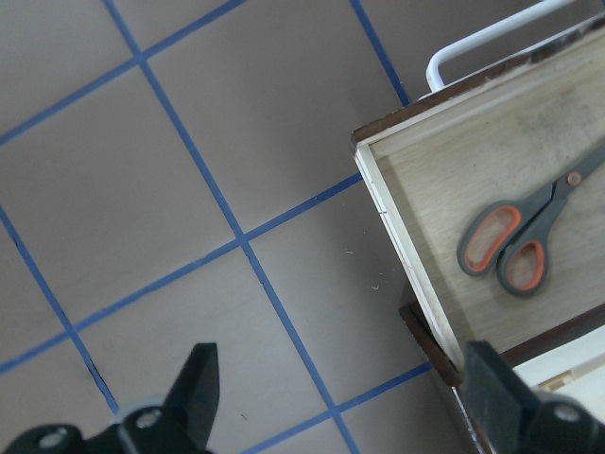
Q: For the scissors at x=507, y=235, what's the left/right correction for the gripper? Use inches. Number only. Positive means right.
A: +6.4
Q: Project the fingertip-to-scissors at x=507, y=235 vector onto the approach axis: how long is it? Use inches. Number only.
A: 8.6
Q: How much higher or lower than the tool line is the scissors at x=507, y=235, as seen by the wrist camera? Use inches. Number only. Positive means up.
A: +1.1
